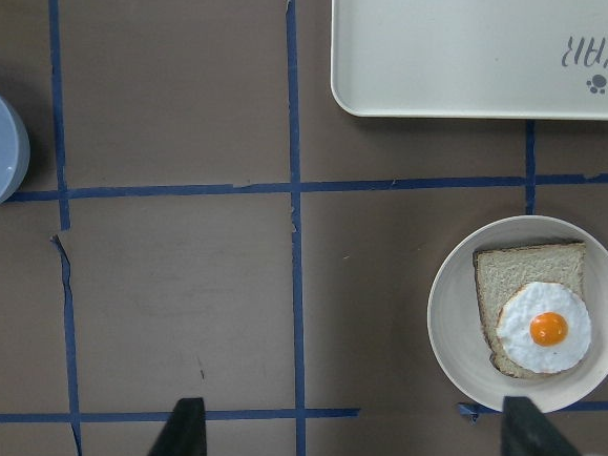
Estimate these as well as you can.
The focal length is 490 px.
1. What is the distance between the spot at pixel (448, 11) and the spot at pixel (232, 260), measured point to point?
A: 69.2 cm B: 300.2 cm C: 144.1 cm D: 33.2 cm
D
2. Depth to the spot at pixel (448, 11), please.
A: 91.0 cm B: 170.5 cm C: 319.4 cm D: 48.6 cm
D
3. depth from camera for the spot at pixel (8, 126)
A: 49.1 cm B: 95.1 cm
A
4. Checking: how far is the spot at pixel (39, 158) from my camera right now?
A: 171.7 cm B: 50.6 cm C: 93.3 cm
B
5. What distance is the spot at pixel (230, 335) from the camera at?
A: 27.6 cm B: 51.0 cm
B
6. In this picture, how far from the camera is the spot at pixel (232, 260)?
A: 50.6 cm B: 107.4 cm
A
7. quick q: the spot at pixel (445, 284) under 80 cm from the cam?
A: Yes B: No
A
